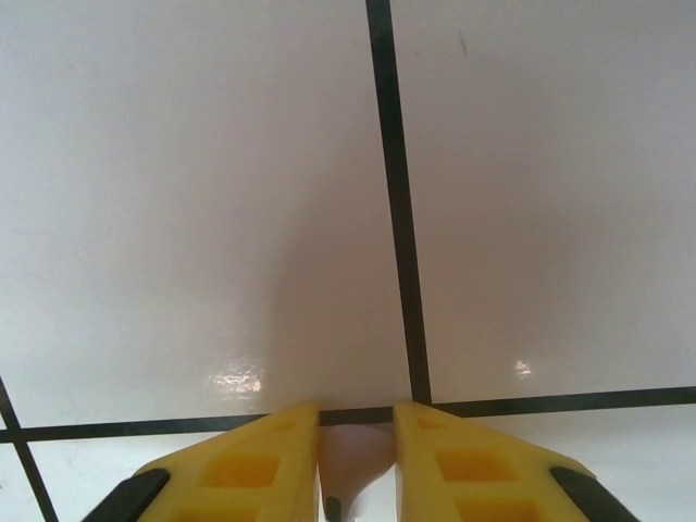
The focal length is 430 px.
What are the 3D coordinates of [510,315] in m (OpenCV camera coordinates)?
(0.032, 0.010, 0.084)

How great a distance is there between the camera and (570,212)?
7.7 centimetres

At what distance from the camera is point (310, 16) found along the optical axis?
0.072 meters

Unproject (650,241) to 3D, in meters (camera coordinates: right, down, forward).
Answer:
(0.055, -0.004, 0.077)

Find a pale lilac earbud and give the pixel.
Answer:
(353, 462)

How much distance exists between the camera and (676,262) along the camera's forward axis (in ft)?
0.254

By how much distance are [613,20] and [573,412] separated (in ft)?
0.238

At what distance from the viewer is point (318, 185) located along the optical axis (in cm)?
8.0

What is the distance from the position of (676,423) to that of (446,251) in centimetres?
6.0

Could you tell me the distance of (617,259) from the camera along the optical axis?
0.257 ft

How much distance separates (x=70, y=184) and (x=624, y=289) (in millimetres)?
110

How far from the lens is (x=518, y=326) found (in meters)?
0.084

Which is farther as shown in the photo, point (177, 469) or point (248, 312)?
point (248, 312)

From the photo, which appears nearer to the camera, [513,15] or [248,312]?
[513,15]

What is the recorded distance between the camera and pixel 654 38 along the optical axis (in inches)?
2.68

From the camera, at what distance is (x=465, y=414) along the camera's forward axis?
91 mm
